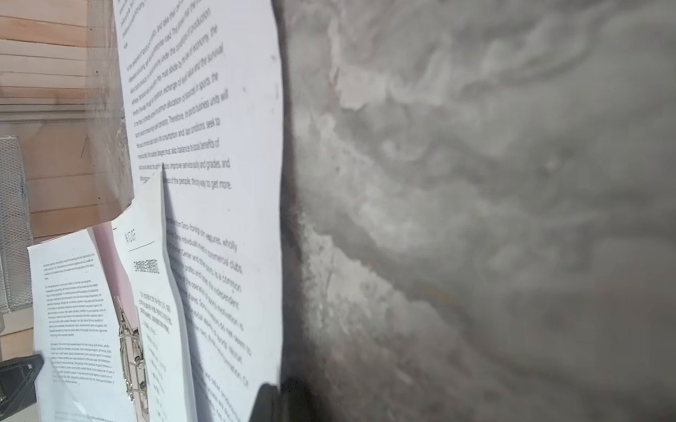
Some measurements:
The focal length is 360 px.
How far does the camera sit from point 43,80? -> Point 43,80 sits about 24.7 inches away.
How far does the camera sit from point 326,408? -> Point 326,408 sits about 3.4 inches away.
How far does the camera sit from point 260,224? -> Point 260,224 sits about 3.8 inches away.
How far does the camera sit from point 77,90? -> Point 77,90 sits about 27.4 inches away.
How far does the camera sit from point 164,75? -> Point 164,75 sits about 5.7 inches away.
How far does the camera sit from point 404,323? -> Point 404,323 sits about 2.5 inches away.
